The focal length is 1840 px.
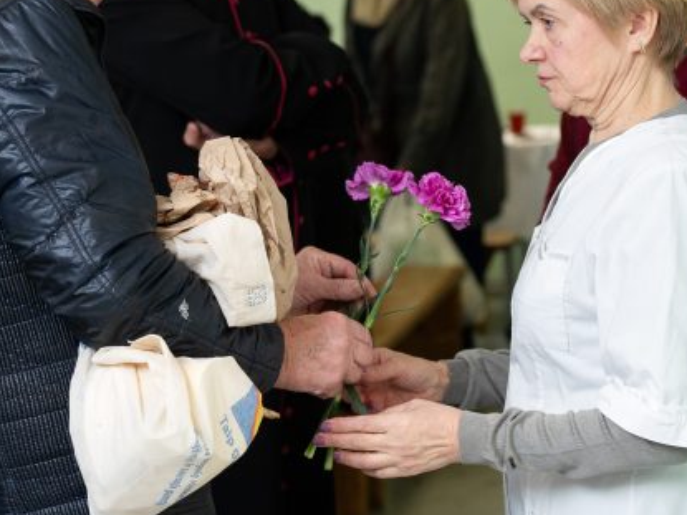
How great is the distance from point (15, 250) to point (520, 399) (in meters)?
0.66

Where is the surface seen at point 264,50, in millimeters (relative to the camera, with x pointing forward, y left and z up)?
(2966, 128, 333)

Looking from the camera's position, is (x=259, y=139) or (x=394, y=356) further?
(x=259, y=139)

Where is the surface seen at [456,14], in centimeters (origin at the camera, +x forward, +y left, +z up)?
(725, -44, 96)

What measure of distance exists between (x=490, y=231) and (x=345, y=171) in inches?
207

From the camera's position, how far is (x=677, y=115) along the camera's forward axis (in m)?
2.17

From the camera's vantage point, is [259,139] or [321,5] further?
[321,5]

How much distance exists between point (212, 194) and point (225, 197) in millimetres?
18

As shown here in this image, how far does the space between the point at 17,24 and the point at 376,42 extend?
553cm

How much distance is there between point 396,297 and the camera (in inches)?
255

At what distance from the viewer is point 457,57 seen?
23.7ft

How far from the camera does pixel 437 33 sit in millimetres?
7219

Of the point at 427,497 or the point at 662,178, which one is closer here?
the point at 662,178

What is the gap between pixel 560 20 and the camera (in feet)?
7.12

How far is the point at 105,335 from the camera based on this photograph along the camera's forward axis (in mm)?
1946

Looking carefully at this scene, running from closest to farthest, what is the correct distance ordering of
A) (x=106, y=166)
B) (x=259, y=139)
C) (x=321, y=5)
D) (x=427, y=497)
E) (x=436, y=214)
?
(x=106, y=166), (x=436, y=214), (x=259, y=139), (x=427, y=497), (x=321, y=5)

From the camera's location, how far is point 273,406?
300cm

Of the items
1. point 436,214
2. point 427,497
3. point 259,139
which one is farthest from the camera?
point 427,497

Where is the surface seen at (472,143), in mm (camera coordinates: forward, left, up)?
(7362, -516, 457)

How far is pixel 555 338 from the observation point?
2165mm

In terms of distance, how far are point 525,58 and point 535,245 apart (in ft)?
0.75

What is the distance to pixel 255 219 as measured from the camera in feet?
6.97

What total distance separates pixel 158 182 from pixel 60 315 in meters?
0.99
